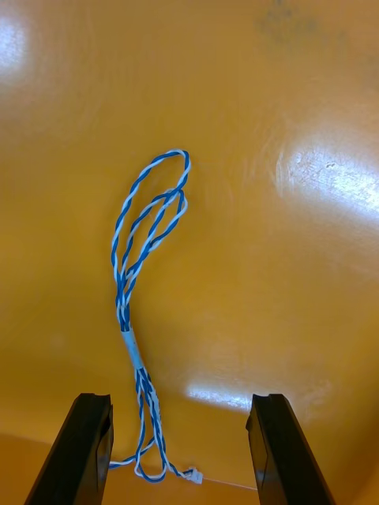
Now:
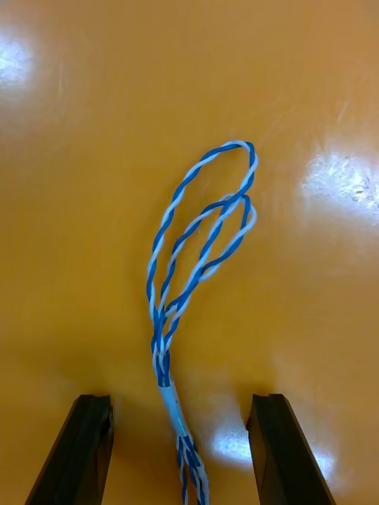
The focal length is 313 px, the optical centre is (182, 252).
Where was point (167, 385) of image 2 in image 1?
[128, 330]
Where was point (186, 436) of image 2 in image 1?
[142, 369]
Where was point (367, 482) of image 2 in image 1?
hidden
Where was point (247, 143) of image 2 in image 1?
[184, 151]
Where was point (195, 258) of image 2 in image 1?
[146, 235]
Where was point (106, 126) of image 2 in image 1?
[80, 135]
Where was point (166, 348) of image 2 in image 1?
[126, 302]
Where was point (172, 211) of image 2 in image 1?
[130, 200]
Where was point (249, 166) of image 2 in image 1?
[185, 168]
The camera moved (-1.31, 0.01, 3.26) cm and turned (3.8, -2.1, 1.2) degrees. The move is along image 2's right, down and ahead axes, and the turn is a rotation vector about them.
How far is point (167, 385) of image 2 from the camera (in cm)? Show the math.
Match in image 1: (128, 330)
Lens distortion: small
With the camera's turn undone = (128, 330) rotated by (-3.8, 2.1, -1.2) degrees = (141, 353)
Parallax in y = 353 - 385 = -32 px
Pixels from centre = 353 - 252 = 101 px
Depth = (focal length * move down - pixels from centre * move ahead) / parallax = (313 * 0.01 - 101 * 3.26) / (-32) = (3.13 - 329.26) / (-32) = -326.13 / (-32) = 10.2 cm
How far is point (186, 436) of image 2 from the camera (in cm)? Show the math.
Match in image 1: (142, 369)
Lens distortion: small
With the camera's turn undone = (142, 369) rotated by (-3.8, 2.1, -1.2) degrees = (155, 394)
Parallax in y = 394 - 436 = -42 px
Pixels from centre = 394 - 252 = 142 px
Depth = (focal length * move down - pixels from centre * move ahead) / parallax = (313 * 0.01 - 142 * 3.26) / (-42) = (3.13 - 462.92) / (-42) = -459.79 / (-42) = 10.9 cm
